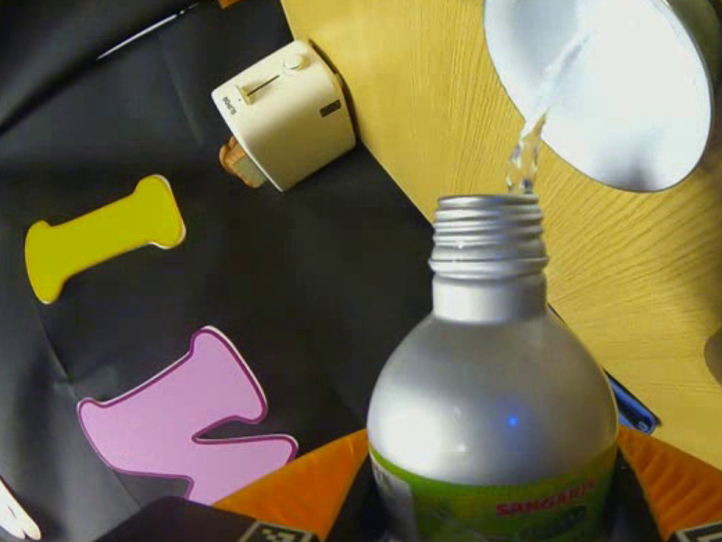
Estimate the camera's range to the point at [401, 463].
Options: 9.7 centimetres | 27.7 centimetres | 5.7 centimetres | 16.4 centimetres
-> 9.7 centimetres
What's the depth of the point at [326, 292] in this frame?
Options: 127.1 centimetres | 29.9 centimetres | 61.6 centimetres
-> 61.6 centimetres
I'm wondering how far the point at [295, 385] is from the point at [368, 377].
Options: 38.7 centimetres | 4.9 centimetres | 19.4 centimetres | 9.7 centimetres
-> 9.7 centimetres
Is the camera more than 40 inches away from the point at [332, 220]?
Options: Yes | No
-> No
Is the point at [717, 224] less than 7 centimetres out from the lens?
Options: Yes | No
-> No
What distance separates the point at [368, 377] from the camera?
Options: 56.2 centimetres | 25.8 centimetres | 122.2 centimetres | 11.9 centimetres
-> 56.2 centimetres
